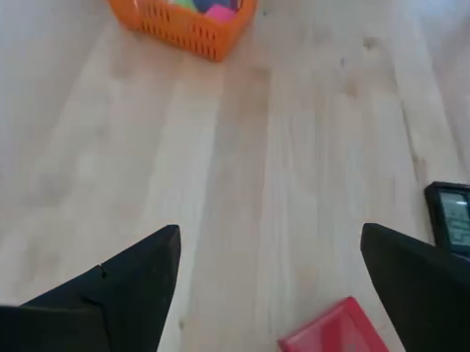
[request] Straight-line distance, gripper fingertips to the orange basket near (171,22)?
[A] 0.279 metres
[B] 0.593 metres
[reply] A
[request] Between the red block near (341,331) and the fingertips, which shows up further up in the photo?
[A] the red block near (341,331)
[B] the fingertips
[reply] B
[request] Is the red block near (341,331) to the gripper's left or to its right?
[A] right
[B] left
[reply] A
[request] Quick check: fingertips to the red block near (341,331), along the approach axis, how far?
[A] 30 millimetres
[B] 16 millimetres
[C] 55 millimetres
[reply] C
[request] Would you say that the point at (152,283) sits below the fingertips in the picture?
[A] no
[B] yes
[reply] B
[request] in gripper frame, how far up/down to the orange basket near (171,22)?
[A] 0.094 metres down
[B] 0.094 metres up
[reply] B
